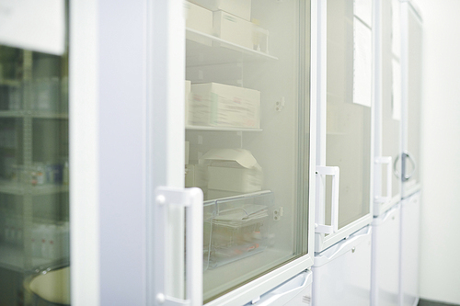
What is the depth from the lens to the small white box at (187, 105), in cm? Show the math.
Edges: (187, 80), (187, 125)
Physical size parallel to the image plane ≈ 10.4 cm
Size in the image = 125 − 80 = 45 px
Focal length ≈ 380 px
Depth = focal length × physical size ÷ size in the image = 380 × 10.4 ÷ 45 = 87.8 cm
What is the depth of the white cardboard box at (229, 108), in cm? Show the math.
Edges: (190, 103), (260, 107)
Physical size parallel to the image plane ≈ 18.9 cm
Size in the image = √((260 − 190)² + (107 − 103)²) = 70 px
Depth = focal length × physical size ÷ size in the image = 380 × 18.9 ÷ 70 = 102.6 cm
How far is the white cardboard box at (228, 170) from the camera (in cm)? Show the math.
Edges: (206, 172), (263, 172)
Physical size parallel to the image plane ≈ 15.9 cm
Size in the image = 263 − 206 = 57 px
Depth = focal length × physical size ÷ size in the image = 380 × 15.9 ÷ 57 = 106.0 cm
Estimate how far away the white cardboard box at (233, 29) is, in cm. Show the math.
Edges: (212, 22), (252, 36)
Physical size parallel to the image plane ≈ 11.9 cm
Size in the image = √((252 − 212)² + (36 − 22)²) = 42 px
Depth = focal length × physical size ÷ size in the image = 380 × 11.9 ÷ 42 = 107.7 cm
